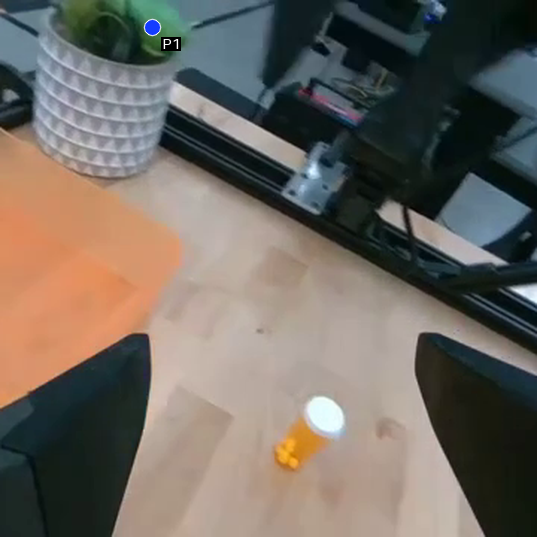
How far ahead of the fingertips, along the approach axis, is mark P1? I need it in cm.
39.5 centimeters

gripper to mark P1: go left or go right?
left

